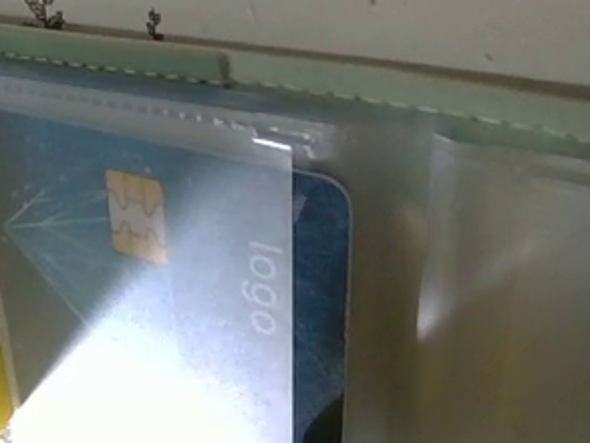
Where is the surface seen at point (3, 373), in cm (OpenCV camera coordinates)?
(-4.7, 2.5, 12.4)

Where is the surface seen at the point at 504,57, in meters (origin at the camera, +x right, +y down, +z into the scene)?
(0.019, -0.015, 0.074)

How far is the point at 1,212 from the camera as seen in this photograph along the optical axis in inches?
4.34

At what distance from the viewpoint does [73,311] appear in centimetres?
10.8

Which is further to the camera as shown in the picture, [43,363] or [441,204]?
[43,363]

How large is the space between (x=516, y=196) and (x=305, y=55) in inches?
1.04

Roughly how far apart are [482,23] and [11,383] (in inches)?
3.64

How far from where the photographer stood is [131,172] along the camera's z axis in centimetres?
9.3

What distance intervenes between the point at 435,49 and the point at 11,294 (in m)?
0.07

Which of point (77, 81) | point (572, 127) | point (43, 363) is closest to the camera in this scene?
point (572, 127)

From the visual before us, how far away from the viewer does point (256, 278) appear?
8.9 cm

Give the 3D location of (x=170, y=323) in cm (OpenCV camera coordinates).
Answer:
(-1.6, 1.3, 9.9)

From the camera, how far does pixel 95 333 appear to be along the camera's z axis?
0.11 m

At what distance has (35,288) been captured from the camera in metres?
0.11

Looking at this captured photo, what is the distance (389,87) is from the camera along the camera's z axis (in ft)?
0.27

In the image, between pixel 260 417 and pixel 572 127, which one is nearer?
pixel 572 127

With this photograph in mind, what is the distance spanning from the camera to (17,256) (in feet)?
0.36

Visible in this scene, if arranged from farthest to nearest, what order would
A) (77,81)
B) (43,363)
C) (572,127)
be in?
(43,363) > (77,81) > (572,127)

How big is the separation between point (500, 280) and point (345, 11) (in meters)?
0.03

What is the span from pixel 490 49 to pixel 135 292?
0.05 metres

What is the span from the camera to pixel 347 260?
84 millimetres

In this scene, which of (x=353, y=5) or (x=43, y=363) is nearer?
(x=353, y=5)
